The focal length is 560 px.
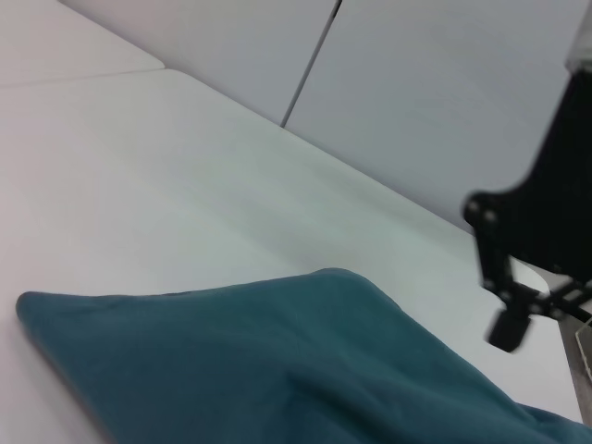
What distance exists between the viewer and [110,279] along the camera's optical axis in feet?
1.149

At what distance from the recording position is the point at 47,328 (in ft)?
0.922

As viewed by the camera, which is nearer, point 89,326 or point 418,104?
point 89,326

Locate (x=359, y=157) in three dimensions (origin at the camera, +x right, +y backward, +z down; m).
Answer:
(0.092, -0.749, -0.090)

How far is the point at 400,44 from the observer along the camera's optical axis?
26.93 inches

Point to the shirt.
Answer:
[278, 371]

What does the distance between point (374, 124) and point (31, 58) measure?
1.323ft

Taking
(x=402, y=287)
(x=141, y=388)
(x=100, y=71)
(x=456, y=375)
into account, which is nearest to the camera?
(x=141, y=388)

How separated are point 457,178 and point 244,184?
30.2 cm

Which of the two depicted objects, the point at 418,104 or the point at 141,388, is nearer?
the point at 141,388

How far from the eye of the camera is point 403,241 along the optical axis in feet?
1.996

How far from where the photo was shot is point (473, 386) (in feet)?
1.236

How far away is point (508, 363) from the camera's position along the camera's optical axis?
0.479m

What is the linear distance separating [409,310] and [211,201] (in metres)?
0.196

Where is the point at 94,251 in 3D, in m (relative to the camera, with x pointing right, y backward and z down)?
(-0.127, -0.368, 0.017)

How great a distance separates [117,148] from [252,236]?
148mm

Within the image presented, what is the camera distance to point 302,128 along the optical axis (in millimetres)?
763

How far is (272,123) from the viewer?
767mm
